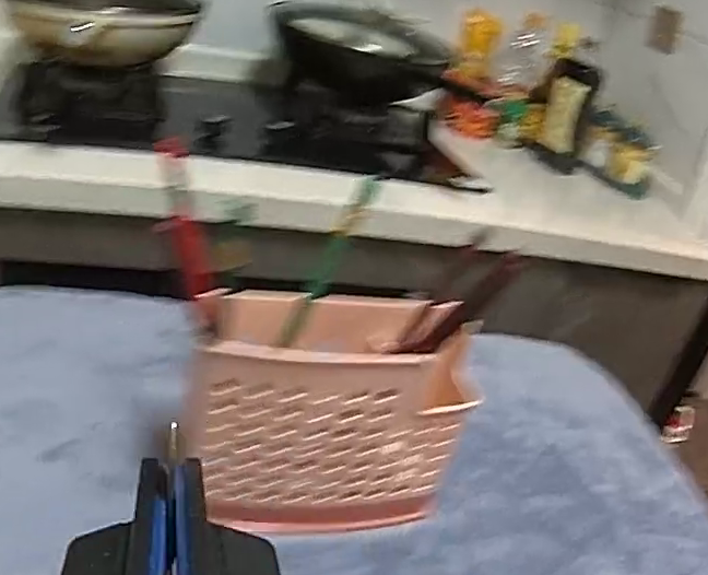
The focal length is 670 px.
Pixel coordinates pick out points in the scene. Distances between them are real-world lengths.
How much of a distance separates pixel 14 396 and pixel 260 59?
3.215 feet

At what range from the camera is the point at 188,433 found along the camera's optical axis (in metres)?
0.39

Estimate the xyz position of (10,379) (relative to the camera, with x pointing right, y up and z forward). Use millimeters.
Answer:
(-271, -75, 482)

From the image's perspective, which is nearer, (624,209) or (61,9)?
(61,9)

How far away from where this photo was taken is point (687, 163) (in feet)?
4.08

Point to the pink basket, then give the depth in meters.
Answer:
[326, 434], 0.401 meters

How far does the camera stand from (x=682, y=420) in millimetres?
1535

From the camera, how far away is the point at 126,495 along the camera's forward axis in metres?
0.42

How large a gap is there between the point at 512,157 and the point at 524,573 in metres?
0.96

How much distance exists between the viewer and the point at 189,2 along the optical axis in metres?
0.94

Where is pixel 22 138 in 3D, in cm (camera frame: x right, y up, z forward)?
(-42.1, 19.9, 77.9)

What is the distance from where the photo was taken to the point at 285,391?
1.254ft

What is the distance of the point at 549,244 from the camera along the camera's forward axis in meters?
0.98

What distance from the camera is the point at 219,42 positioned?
124.9 centimetres

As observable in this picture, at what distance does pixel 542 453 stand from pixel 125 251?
0.54 metres

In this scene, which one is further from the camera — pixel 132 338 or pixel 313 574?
pixel 132 338

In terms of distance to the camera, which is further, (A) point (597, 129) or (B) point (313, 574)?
(A) point (597, 129)

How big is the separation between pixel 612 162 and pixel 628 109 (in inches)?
7.69
